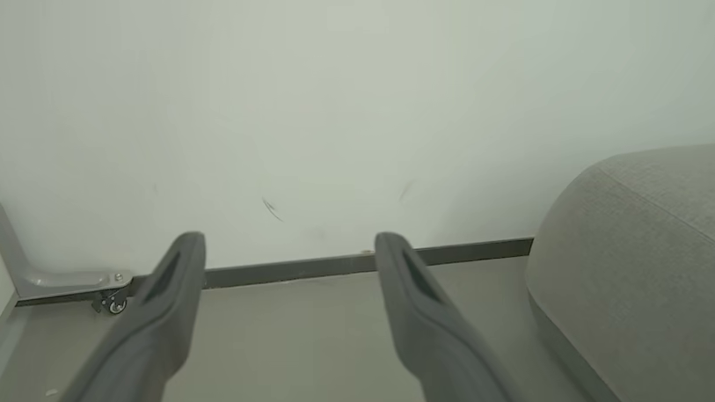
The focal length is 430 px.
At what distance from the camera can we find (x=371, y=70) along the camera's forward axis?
2.411 feet

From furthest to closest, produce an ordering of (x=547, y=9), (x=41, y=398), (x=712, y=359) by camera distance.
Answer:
(x=547, y=9) → (x=41, y=398) → (x=712, y=359)

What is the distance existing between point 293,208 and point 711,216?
60.2 centimetres

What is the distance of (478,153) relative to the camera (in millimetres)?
868

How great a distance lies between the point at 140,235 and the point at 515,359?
70.4 cm

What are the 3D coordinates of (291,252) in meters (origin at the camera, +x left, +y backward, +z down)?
(0.137, -0.884, 0.109)

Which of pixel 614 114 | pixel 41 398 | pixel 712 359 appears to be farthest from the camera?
pixel 614 114

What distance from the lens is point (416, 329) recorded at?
3.02 inches

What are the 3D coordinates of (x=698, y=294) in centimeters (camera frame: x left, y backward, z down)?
(-34.2, -47.3, 9.4)

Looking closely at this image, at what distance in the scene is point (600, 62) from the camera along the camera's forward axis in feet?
2.712

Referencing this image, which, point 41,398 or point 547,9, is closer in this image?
point 41,398

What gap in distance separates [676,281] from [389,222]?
491 millimetres

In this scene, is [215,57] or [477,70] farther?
[477,70]

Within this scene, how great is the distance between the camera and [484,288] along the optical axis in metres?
0.907

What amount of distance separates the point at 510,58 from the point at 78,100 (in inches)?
28.95

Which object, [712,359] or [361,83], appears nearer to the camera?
[712,359]

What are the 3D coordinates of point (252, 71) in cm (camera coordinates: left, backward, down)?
(17.2, -68.7, -21.2)

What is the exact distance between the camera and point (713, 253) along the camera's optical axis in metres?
0.473

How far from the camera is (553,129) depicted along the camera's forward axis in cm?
87.9

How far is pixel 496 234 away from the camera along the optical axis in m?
0.983

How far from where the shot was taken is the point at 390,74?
2.448 ft

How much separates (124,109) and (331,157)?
14.51 inches

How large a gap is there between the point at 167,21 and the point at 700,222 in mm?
728
